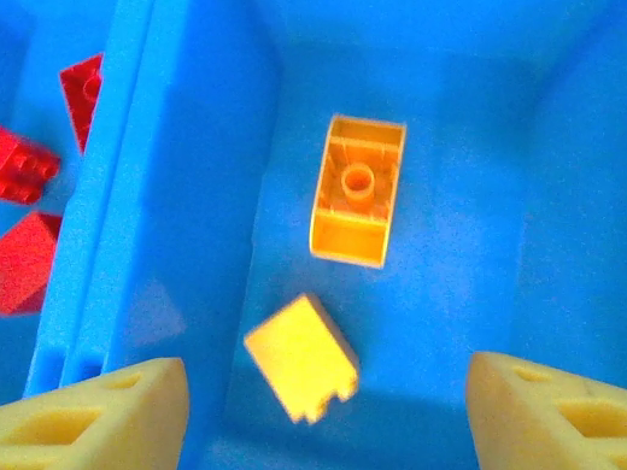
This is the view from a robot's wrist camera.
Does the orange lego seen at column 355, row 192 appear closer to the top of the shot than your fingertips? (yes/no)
Yes.

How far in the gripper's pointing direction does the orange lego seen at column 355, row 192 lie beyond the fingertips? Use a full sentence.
The approach-axis offset between the TCP and the orange lego seen at column 355, row 192 is 115 mm.

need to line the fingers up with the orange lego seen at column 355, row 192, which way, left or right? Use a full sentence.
Measured against the claw, the orange lego seen at column 355, row 192 lies right.

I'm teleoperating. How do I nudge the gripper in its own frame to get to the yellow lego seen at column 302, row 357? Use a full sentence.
Measured from the fingertips in the gripper frame, the yellow lego seen at column 302, row 357 lies 9 mm to the left, 66 mm down and 75 mm forward.

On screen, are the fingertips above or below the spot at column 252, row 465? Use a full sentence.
In the shot, the fingertips are above the spot at column 252, row 465.

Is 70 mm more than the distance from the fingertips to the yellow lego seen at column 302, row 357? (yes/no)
no

